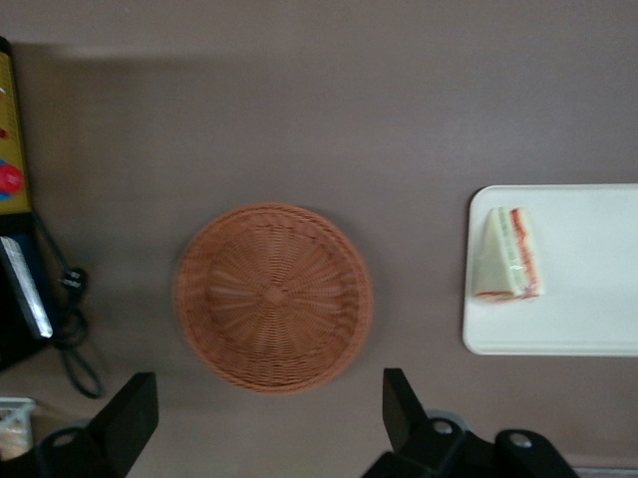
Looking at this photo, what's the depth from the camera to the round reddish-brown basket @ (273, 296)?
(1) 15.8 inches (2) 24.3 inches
2
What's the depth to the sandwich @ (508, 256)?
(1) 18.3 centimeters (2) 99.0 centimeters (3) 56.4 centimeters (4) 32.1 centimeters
3
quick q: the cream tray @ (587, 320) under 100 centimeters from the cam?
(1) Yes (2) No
1
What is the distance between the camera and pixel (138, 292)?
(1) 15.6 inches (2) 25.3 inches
2
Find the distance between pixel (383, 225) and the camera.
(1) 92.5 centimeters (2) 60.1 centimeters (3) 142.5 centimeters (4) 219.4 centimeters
2
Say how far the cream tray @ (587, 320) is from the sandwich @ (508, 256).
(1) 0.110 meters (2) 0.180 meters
2
